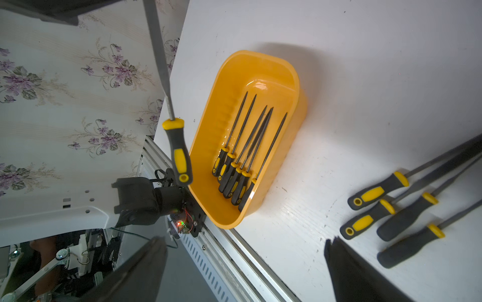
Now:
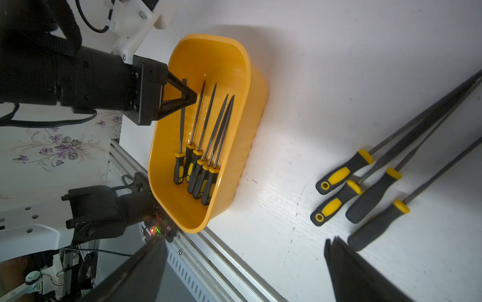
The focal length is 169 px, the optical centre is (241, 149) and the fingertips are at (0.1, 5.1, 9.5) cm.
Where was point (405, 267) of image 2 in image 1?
[436, 292]
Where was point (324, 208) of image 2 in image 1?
[355, 223]
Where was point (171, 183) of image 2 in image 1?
[205, 181]
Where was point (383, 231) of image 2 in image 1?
[415, 252]
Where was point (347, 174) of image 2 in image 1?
[381, 193]
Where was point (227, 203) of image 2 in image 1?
[256, 207]
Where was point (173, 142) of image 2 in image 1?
[210, 143]
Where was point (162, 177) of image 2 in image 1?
[198, 174]
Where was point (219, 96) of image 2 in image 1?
[258, 106]
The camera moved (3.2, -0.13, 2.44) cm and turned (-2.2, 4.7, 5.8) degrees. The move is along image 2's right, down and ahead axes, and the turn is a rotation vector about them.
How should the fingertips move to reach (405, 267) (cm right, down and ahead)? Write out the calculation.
Same point in image 1: (436, 292)
Lens distortion: small, but non-square pixels can throw off triangulation
Depth ≈ 15.8 cm
Right of the camera ≈ 15.4 cm
Down from the camera ≈ 10.2 cm
Offset = (right, down, depth) - fingertips = (15.4, 10.2, 15.8) - (0.1, 5.1, 9.5) = (15.3, 5.1, 6.3) cm
Between the fingers? no
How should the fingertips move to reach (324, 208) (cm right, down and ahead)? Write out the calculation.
Same point in image 1: (355, 223)
Lens distortion: small
Without the rotation = (355, 223) rotated by (2.2, -4.7, -5.8) degrees = (340, 202)
Parallax in x = 340 - 324 = 16 px
Pixels from centre = 340 - 241 = 99 px
Depth = (focal length × move right - pixels from centre × move ahead) / parallax = (169 × 3.2 - 99 × 2.44) / 16 = (540.8 - 241.56) / 16 = 299.24 / 16 = 18.7 cm
Right of the camera ≈ 9.1 cm
Down from the camera ≈ 6.0 cm
Offset = (right, down, depth) - fingertips = (9.1, 6.0, 18.7) - (0.1, 5.1, 9.5) = (9.0, 0.9, 9.2) cm
Between the fingers? no
